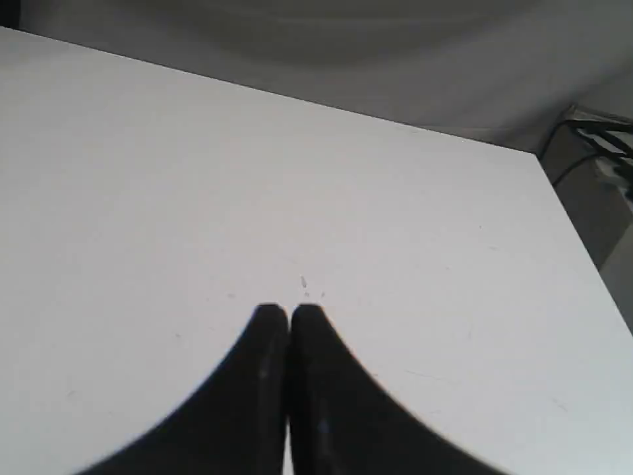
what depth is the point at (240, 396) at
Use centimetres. Roughly 8.0 cm.
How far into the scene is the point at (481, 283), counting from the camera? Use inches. Around 19.0 in.
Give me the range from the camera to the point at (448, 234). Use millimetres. The depth is 529 mm.
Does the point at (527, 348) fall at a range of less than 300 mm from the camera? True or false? false
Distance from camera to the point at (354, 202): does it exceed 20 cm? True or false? true
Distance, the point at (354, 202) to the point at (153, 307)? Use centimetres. It comes to 22.5 cm.
